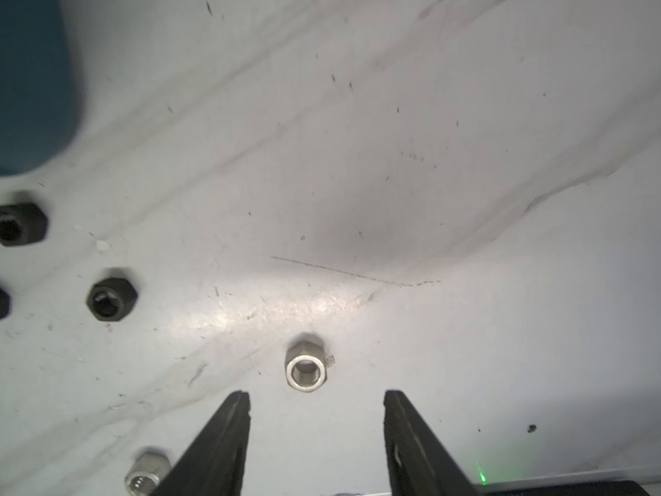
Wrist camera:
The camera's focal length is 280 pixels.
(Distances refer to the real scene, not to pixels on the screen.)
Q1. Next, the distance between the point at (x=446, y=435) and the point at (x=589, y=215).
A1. Approximately 5.9 inches.

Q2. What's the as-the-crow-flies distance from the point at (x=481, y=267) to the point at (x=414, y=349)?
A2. Approximately 2.4 inches.

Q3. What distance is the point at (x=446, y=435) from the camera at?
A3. Approximately 7.4 inches.

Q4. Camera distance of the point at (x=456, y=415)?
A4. Approximately 7.3 inches.

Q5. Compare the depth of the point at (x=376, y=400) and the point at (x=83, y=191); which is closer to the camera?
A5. The point at (x=83, y=191).

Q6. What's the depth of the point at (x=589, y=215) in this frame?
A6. Approximately 6.4 inches.

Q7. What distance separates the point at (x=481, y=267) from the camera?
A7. Approximately 6.5 inches.

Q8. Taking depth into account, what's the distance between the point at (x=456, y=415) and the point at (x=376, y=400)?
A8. Approximately 2.1 inches.

